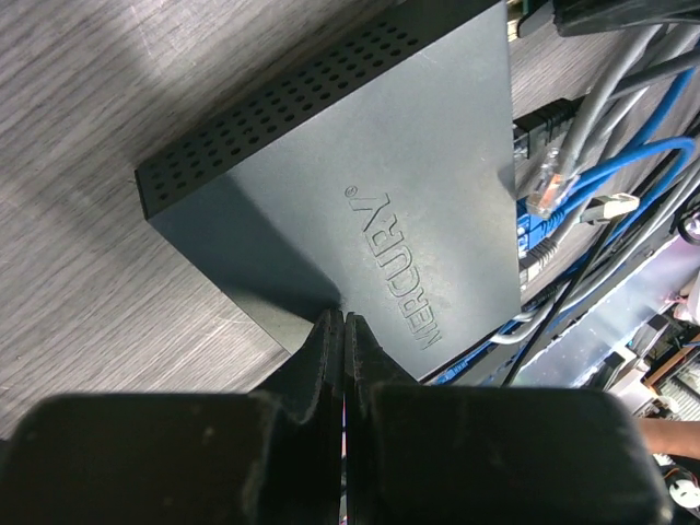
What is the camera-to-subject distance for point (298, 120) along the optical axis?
98 millimetres

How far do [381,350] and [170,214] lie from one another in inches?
2.29

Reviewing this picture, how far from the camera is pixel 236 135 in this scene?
0.103m

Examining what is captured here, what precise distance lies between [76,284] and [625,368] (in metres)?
1.021

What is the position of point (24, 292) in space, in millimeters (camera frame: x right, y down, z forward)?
(-90, 8, 117)

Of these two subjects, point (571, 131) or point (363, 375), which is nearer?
point (363, 375)

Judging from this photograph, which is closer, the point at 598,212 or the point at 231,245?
the point at 231,245

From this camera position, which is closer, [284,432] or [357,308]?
[284,432]

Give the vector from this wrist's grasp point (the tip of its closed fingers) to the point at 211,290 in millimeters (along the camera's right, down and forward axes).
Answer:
(-47, -9, 5)

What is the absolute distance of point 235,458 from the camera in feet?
0.101

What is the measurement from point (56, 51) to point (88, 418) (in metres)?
0.089

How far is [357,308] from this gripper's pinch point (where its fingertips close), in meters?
0.007

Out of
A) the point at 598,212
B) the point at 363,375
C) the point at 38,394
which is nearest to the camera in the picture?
the point at 363,375

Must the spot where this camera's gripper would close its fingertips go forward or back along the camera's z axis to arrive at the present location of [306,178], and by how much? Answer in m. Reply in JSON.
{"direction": "back", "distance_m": 0.042}

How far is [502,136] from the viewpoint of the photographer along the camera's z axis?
129 millimetres

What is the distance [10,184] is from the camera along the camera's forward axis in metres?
0.098

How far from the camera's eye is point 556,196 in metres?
0.150

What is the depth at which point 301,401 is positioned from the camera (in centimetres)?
7.2

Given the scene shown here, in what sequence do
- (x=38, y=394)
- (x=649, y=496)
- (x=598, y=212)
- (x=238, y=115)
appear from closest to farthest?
(x=649, y=496) < (x=238, y=115) < (x=38, y=394) < (x=598, y=212)

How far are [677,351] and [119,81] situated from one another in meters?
2.747

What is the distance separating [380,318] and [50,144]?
11.4 cm

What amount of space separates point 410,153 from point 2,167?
9.8 cm

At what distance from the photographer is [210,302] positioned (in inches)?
6.19

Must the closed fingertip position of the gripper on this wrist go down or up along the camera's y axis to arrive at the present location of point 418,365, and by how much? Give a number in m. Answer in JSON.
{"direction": "down", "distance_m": 0.030}

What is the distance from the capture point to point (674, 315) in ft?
2.715

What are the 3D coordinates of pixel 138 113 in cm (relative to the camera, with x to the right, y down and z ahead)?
(-5.2, -3.7, 10.4)

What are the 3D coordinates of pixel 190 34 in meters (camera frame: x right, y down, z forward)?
(-0.038, -0.054, 0.100)
